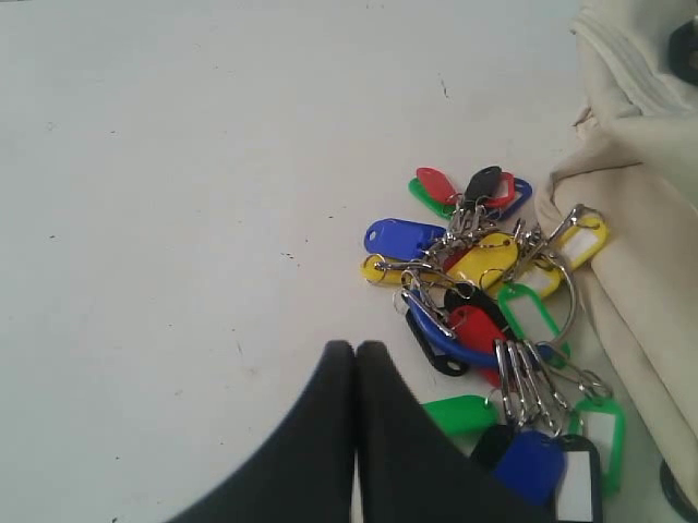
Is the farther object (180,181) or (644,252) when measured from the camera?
(180,181)

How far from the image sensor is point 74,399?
10.11 inches

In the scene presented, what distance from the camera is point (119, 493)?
0.739 ft

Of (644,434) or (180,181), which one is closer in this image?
(644,434)

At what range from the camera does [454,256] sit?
0.297 metres

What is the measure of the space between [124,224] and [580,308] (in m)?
0.275

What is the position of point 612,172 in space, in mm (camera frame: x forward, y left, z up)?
(309, -151, 37)

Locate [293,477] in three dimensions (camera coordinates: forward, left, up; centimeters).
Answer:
(6.9, 0.7, -3.1)

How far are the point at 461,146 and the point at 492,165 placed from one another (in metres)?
0.030

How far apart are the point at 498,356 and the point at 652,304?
7.4 centimetres

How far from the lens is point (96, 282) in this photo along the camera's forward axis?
0.310 m

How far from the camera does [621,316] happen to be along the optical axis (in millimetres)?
266

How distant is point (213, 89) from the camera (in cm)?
47.2

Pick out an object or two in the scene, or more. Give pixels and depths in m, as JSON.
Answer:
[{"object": "table", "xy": [165, 162], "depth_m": 0.394}, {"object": "key tags", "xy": [479, 311], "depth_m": 0.274}]

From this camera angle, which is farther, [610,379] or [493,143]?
[493,143]

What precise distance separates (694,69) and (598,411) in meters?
0.151

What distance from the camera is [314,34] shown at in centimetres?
54.5

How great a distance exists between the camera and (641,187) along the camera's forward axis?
295mm
